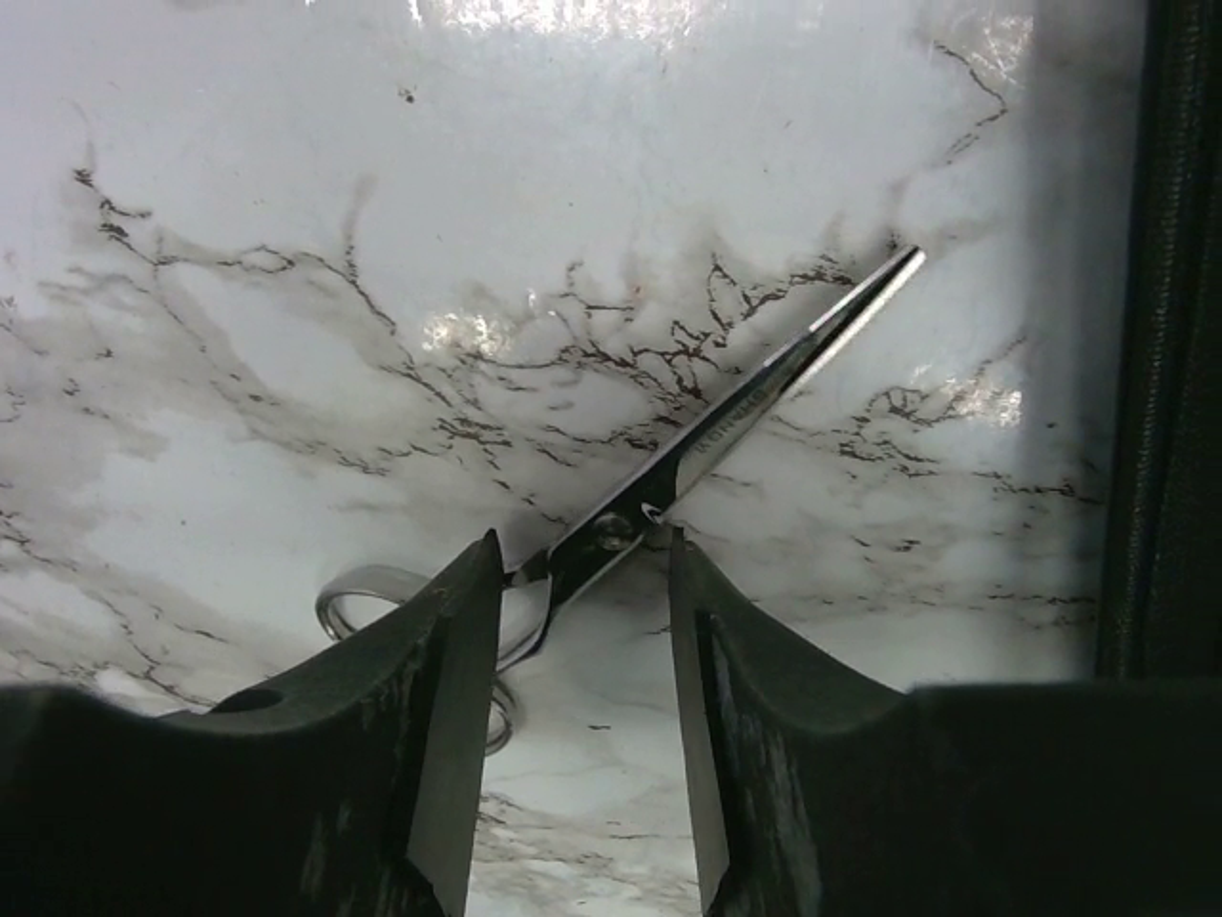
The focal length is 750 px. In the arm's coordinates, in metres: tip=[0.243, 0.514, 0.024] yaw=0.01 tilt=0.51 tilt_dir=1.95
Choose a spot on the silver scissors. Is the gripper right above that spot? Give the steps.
Silver scissors: pixel (745, 430)
Where the gripper would land: (587, 556)
Gap right in the picture: about 0.029 m
Gap up in the picture: about 0.028 m
Picture right, in the arm's axes = (cos(yaw), sin(yaw)) = (cos(0.01), sin(0.01)) = (1.000, 0.010)
Picture up, in the arm's axes = (-sin(yaw), cos(yaw)) = (-0.010, 1.000)
Move = gap right * picture right + gap up * picture up = 0.029 * (1.000, 0.010) + 0.028 * (-0.010, 1.000) = (0.029, 0.028) m
New position = tip + move = (0.243, 0.514) + (0.029, 0.028) = (0.272, 0.542) m
Length of the move = sqrt(0.029^2 + 0.028^2) = 0.040 m
Lined up (within 0.02 m)? 0.040 >= 0.02, so no
